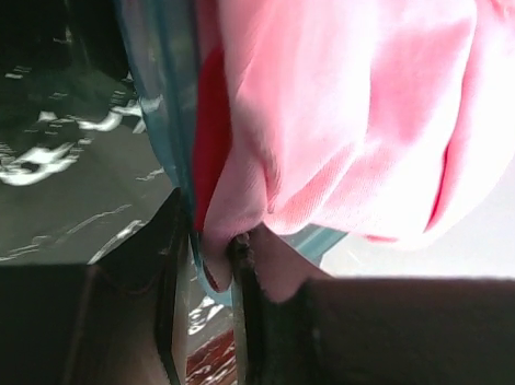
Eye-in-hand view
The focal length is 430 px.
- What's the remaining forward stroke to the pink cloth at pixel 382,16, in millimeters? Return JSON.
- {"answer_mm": 60}
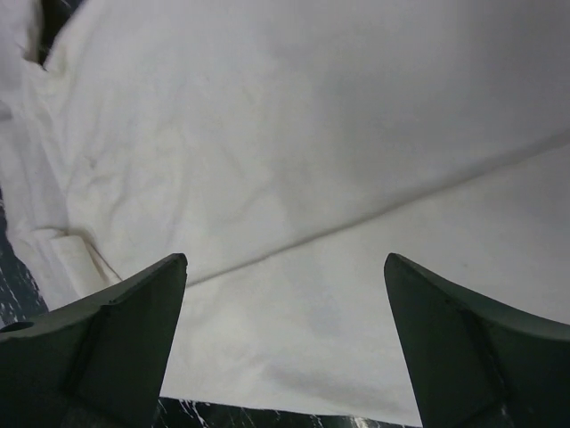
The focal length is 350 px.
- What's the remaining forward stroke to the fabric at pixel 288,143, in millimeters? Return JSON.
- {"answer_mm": 91}
